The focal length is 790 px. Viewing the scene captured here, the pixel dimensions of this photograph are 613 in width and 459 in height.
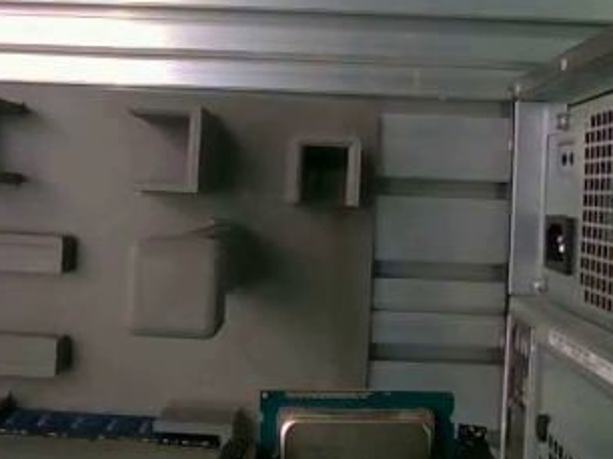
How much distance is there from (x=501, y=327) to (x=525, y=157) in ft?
0.271

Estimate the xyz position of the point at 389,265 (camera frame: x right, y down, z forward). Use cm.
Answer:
(4.0, 1.7, 38.8)

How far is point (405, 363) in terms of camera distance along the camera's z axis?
1.273 feet

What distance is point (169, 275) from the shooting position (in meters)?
0.241

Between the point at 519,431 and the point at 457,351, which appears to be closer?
the point at 519,431

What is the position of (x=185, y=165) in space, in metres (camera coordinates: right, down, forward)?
(-0.058, -0.031, 0.380)

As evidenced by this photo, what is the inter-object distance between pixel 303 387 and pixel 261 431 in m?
0.233

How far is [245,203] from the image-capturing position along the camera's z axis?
381mm

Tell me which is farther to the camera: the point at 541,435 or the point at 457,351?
the point at 457,351

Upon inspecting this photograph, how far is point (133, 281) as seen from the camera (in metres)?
0.242

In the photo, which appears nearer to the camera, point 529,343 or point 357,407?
point 357,407

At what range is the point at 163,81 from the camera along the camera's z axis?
0.385 meters

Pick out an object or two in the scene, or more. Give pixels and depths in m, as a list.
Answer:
- blue memory stick [71, 423]: 0.373 m
- grey fixture block [149, 269]: 0.241 m

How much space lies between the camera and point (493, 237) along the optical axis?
0.384 m

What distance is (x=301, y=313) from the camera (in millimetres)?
383

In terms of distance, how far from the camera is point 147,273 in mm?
241

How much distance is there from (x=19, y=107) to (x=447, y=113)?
206mm

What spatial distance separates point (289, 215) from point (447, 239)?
77mm
